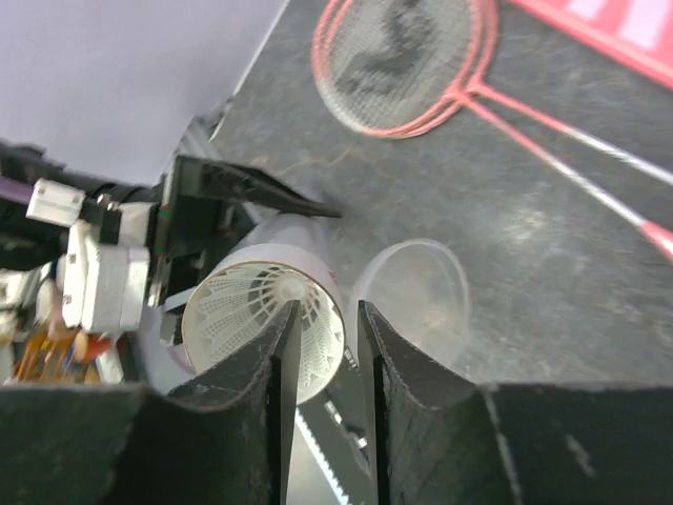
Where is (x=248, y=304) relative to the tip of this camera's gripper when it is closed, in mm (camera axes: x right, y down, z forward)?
(-39, 4, 49)

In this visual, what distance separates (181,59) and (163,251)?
1.863ft

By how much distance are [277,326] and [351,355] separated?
401 mm

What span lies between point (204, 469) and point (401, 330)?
1.400 feet

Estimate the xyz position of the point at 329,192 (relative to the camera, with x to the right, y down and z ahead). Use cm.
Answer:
(-0.6, -8.2, 54.6)

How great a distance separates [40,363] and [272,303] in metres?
3.17

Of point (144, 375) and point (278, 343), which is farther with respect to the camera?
point (144, 375)

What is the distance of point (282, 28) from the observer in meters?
0.64

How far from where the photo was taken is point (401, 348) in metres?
0.10

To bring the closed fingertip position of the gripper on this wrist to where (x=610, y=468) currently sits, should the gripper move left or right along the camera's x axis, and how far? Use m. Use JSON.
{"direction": "right", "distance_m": 0.022}

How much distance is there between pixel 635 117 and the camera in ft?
1.12

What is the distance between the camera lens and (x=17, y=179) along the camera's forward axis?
0.734 feet

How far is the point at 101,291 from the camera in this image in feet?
0.61

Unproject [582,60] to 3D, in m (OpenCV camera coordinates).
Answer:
(0.224, -0.175, 0.368)

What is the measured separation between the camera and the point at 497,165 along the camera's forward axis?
0.41 m

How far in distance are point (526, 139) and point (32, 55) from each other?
658 mm

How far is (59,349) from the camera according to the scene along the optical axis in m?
2.72

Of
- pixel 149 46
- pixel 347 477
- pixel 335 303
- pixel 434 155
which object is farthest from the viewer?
pixel 149 46

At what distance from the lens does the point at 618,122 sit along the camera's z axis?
0.35 metres

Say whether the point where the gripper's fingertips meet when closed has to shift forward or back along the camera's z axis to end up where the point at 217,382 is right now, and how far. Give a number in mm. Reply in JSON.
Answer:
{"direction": "back", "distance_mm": 70}

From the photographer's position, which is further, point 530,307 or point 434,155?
point 434,155

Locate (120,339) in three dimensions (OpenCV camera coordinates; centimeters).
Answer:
(-44.9, 18.0, 85.6)

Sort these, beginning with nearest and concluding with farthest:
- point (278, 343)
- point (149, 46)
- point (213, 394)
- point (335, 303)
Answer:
point (213, 394)
point (278, 343)
point (335, 303)
point (149, 46)

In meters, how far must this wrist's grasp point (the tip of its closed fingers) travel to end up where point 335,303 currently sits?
0.02

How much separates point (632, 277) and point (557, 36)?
23.2 centimetres

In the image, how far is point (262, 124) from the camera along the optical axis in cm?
64.8

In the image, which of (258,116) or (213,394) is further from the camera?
(258,116)
